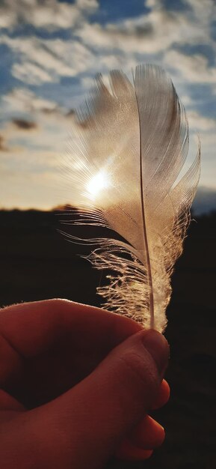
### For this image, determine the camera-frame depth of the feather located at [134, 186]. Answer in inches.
I'd say 8.7 inches.

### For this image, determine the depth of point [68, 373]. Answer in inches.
I'd say 9.1 inches.

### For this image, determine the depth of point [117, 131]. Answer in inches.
I'd say 8.4 inches.

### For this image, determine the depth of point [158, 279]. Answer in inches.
I'd say 8.8 inches.

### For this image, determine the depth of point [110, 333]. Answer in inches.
I'd say 8.9 inches.

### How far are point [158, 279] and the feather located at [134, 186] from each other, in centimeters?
About 3.6 centimeters.

